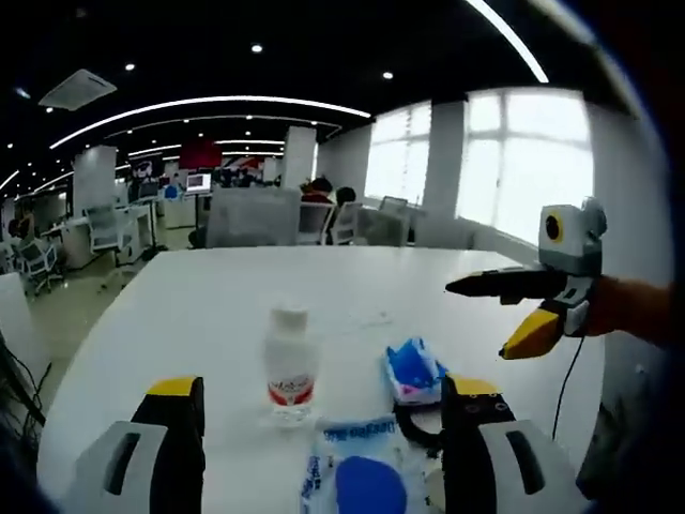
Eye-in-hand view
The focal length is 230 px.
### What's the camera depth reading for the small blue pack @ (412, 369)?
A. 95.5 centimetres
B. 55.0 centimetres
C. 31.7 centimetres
C. 31.7 centimetres

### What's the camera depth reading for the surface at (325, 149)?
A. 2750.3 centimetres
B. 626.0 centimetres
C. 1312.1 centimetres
B. 626.0 centimetres

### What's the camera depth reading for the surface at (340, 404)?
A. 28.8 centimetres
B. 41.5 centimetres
A. 28.8 centimetres

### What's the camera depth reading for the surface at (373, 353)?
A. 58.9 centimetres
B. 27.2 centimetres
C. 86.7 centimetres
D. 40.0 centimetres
D. 40.0 centimetres

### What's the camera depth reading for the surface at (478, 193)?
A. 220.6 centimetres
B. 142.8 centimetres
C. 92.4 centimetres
A. 220.6 centimetres

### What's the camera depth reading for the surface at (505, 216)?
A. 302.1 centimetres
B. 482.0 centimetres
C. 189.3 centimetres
C. 189.3 centimetres

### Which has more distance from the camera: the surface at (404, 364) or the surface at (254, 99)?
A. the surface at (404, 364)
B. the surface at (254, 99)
B. the surface at (254, 99)

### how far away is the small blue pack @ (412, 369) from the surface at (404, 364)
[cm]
2.2 centimetres

